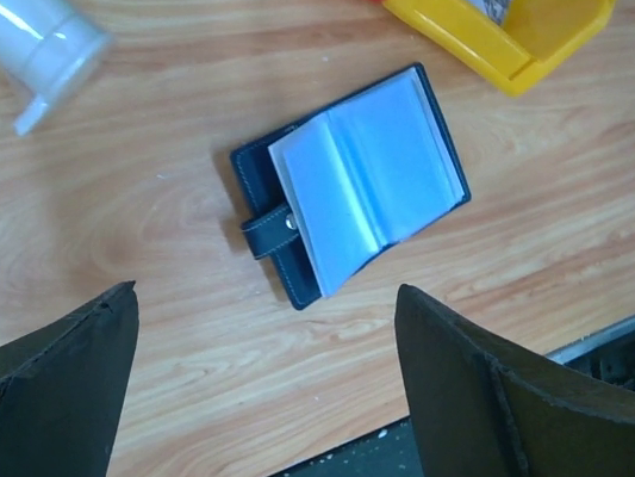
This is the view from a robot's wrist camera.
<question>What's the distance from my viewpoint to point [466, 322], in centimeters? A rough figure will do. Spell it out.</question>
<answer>twelve centimetres</answer>
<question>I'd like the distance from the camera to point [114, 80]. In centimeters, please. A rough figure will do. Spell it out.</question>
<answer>twenty-seven centimetres</answer>
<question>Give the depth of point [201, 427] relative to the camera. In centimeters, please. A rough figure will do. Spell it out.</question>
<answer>thirty-one centimetres</answer>
